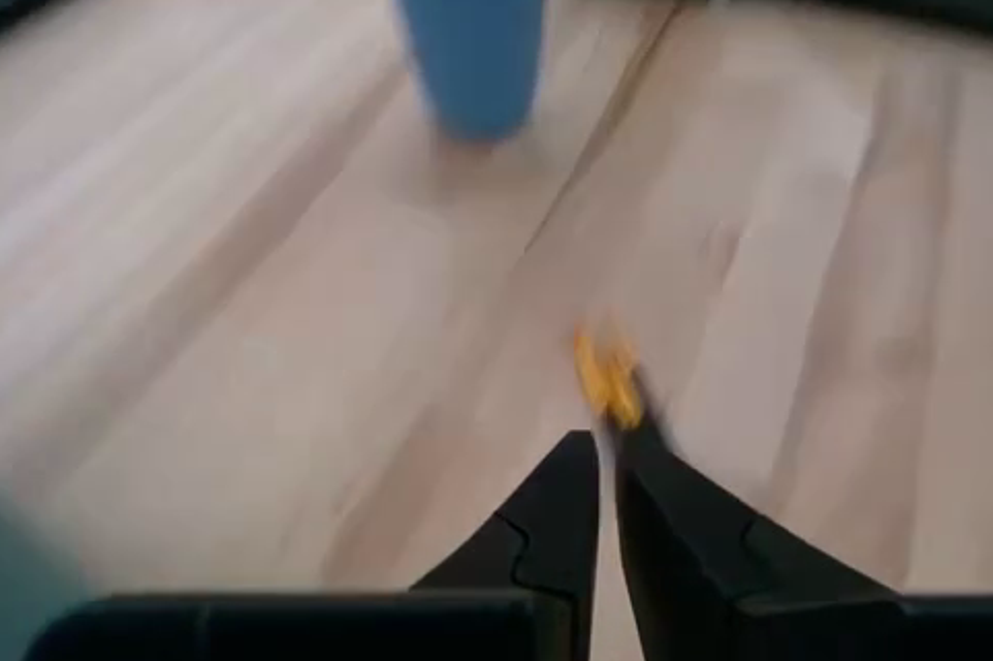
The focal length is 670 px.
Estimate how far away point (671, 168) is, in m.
0.35
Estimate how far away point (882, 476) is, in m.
0.25
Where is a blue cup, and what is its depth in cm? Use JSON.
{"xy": [473, 13], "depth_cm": 29.8}
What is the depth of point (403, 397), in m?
0.27
